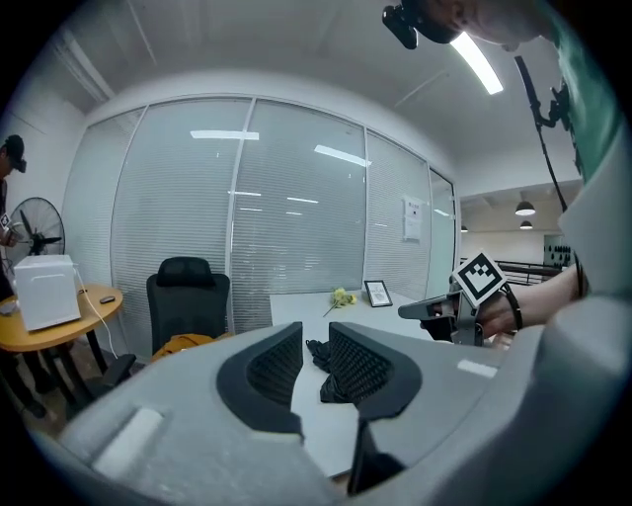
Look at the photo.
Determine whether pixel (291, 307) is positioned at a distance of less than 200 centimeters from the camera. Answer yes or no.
yes
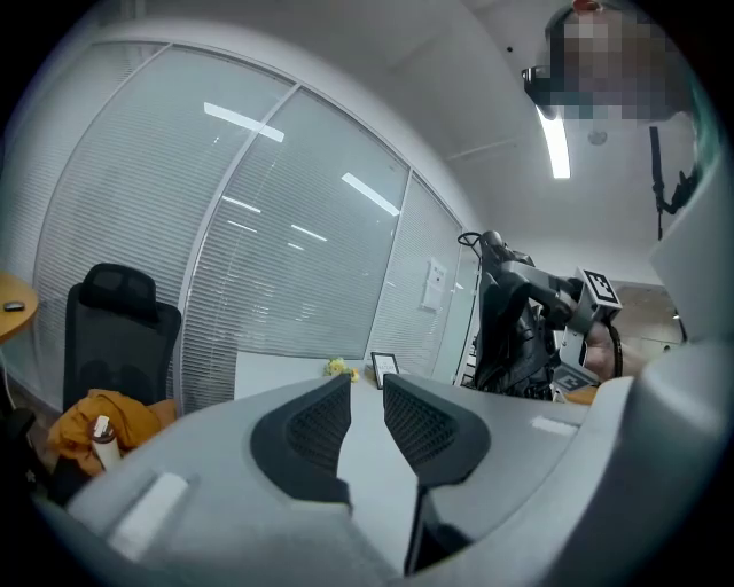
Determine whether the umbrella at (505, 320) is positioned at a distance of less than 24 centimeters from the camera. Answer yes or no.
yes
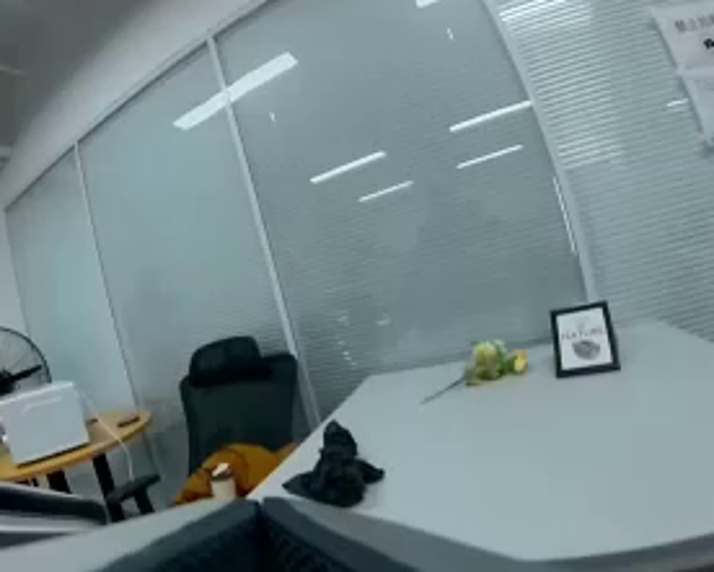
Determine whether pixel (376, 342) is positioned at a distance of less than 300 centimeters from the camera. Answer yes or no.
yes
